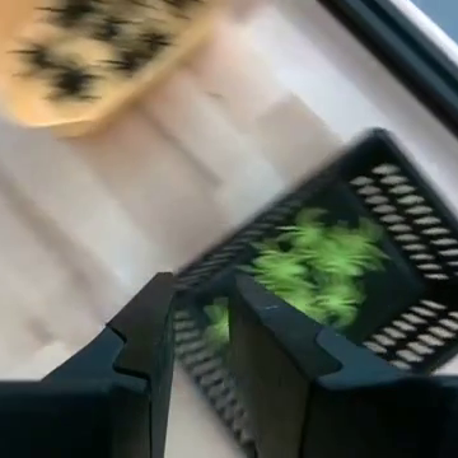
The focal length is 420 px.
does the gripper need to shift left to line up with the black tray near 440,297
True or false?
false
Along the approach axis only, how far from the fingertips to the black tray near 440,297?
10.8 centimetres
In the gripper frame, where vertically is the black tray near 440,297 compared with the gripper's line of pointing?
down 6.3 centimetres
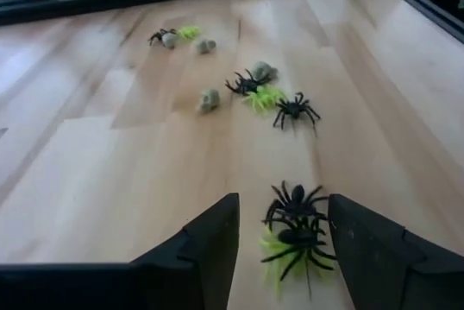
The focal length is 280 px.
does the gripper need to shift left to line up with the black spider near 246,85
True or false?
true
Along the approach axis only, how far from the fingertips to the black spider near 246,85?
11.9 centimetres
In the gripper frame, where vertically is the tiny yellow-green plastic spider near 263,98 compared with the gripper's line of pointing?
up 2.7 centimetres
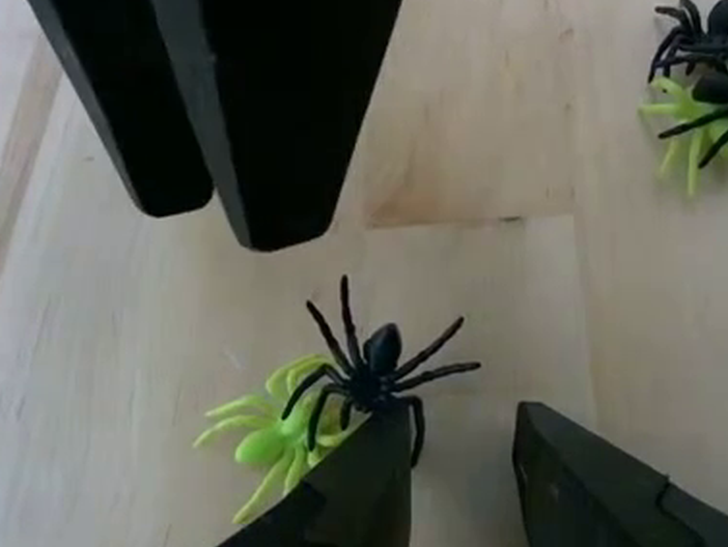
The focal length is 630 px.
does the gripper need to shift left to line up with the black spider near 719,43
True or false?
false
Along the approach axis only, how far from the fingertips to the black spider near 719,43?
4.6 centimetres
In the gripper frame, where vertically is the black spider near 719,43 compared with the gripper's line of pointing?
up 6.6 centimetres
